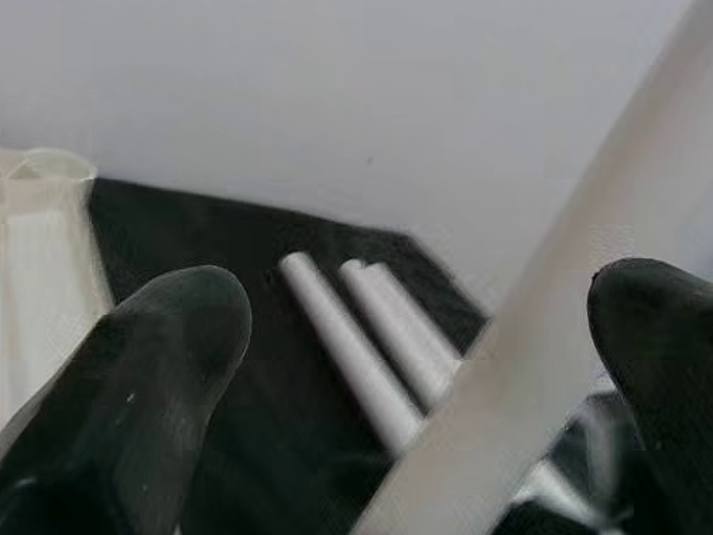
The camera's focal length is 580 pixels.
**Question:** From the camera's point of view, is point x=393, y=253 or point x=662, y=113 farther away? Format: JSON
**Answer:** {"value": "point x=393, y=253"}

**Question:** is point x=88, y=295 nearer to camera compared to point x=146, y=117
Format: JSON
**Answer:** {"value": true}

**Question:** So how far away from us is point x=41, y=206 in this picture, in mm? Format: JSON
**Answer:** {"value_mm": 436}

**Question:** what's the gap in depth from point x=655, y=400 to point x=359, y=531
Use mm. Format: JSON
**Answer:** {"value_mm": 97}

